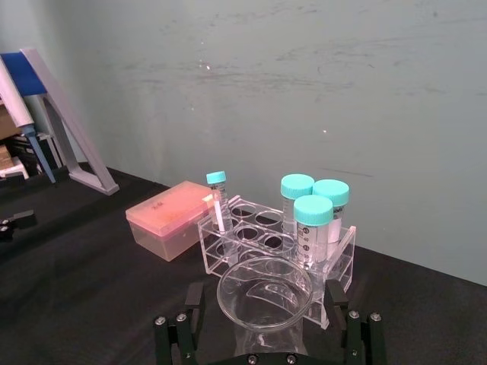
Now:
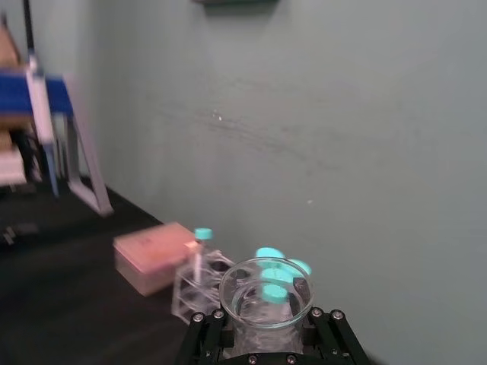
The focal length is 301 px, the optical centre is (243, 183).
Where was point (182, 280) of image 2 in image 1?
[208, 235]
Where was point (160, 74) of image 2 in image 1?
[132, 37]
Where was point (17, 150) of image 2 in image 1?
[17, 161]
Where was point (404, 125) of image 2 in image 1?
[419, 11]
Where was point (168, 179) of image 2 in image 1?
[171, 148]
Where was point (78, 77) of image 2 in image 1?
[52, 68]
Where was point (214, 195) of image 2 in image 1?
[222, 152]
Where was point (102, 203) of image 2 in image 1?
[106, 182]
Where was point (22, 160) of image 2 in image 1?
[23, 167]
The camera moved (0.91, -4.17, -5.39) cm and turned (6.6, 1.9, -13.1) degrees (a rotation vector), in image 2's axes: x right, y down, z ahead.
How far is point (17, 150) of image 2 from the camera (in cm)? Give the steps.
Same point in image 1: (17, 161)
Lens distortion: small
Without the rotation = (17, 161) rotated by (-6.6, -1.9, 13.1) degrees = (11, 143)
Disparity in y = 143 - 150 = -7 px, too small to triangulate
Estimated depth ≈ 155.6 cm
